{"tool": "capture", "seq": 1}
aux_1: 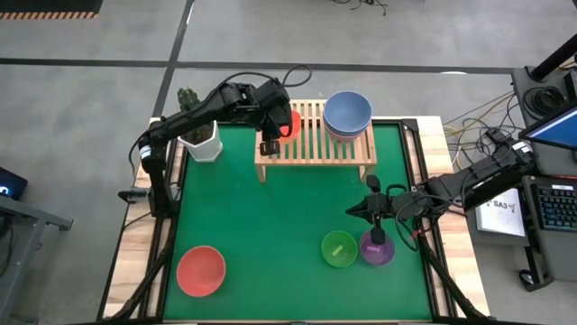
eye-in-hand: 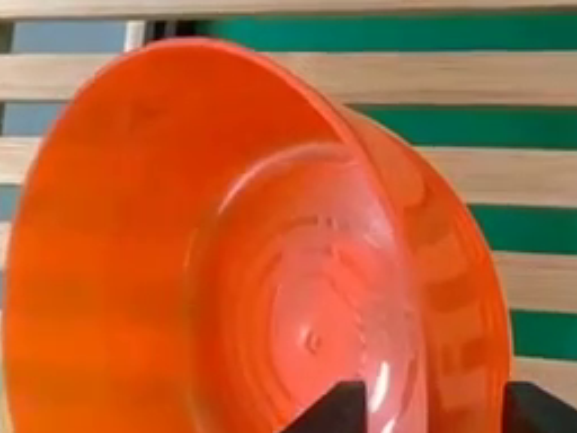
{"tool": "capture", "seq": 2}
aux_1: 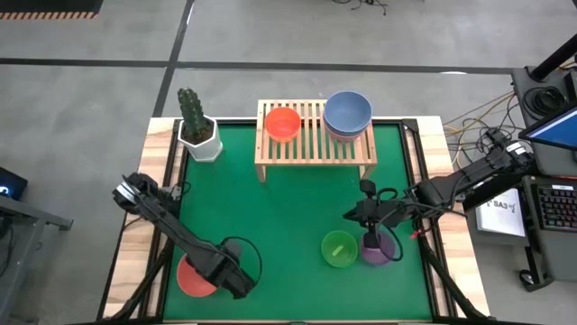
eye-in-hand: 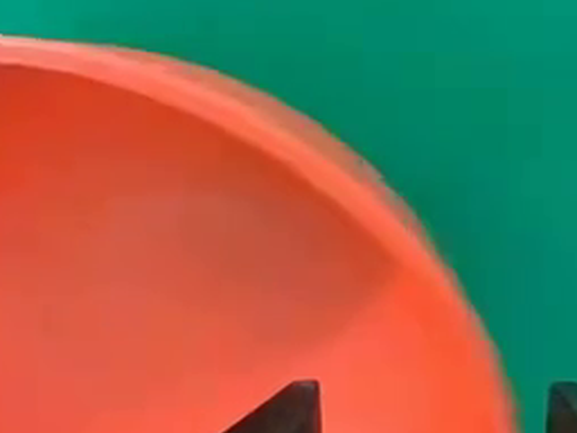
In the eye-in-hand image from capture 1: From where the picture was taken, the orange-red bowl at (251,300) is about 17.8 cm away.
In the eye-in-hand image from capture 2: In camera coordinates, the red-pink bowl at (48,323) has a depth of 18.5 cm.
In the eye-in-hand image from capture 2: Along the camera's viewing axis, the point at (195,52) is 17.8 cm out.
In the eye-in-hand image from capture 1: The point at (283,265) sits 17.4 cm from the camera.
